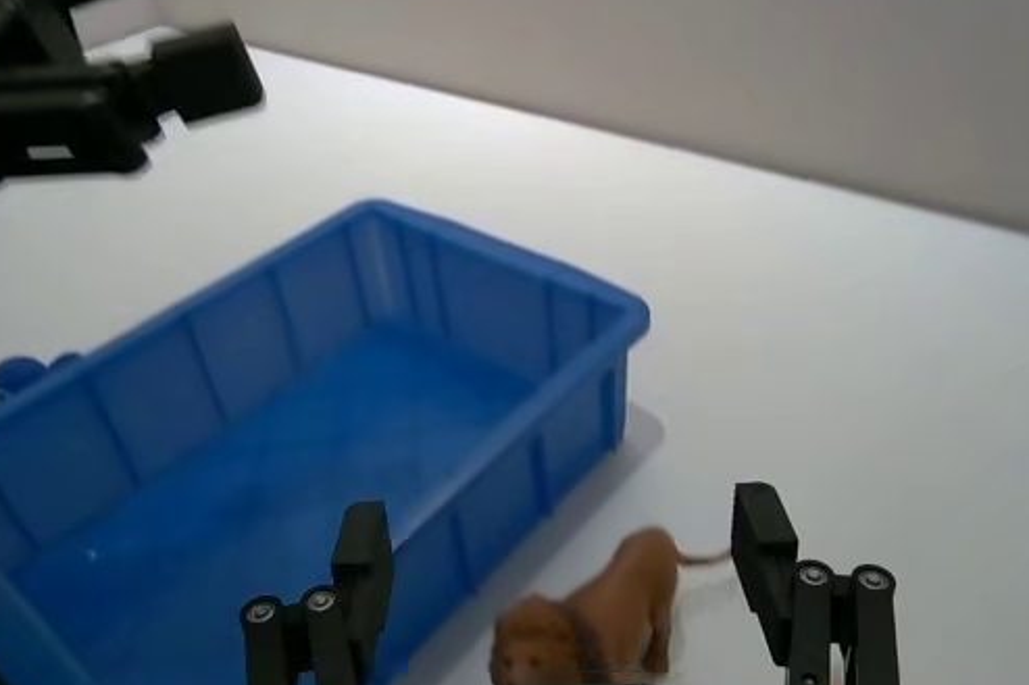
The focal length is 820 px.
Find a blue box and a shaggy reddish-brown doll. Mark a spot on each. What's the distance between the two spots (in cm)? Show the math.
Blue box: pixel (503, 252), depth: about 38.3 cm
Shaggy reddish-brown doll: pixel (588, 621), depth: about 24.1 cm
Offset across the image: about 12.2 cm
Depth offset = 38.3 - 24.1 = 14.2 cm
Distance = sqrt(offset across the image^2 + depth offset^2) = sqrt(12.2^2 + 14.2^2) = 18.7 cm
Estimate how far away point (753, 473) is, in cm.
35.7
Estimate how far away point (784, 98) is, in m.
0.546
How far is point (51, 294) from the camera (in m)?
0.507
